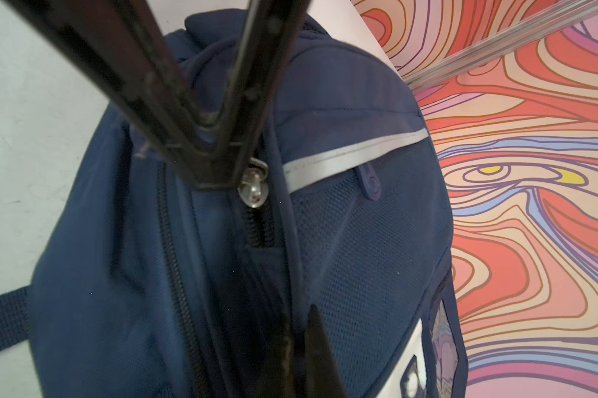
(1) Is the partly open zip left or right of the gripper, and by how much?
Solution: 1.8 cm to the left
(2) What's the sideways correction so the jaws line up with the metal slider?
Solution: 1.9 cm to the left
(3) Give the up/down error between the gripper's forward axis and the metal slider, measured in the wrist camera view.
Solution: 4.6 cm up
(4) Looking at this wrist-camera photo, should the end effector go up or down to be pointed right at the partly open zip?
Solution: up
